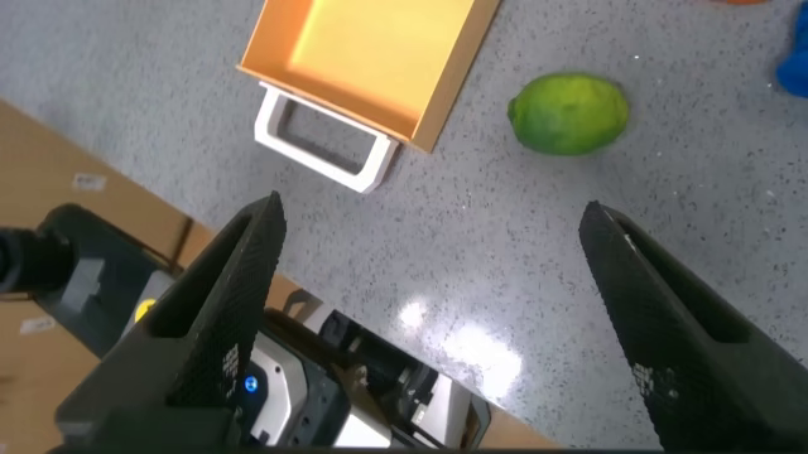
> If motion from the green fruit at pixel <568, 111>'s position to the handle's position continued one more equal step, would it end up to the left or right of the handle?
left
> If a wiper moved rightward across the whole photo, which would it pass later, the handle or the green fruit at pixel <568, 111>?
the green fruit
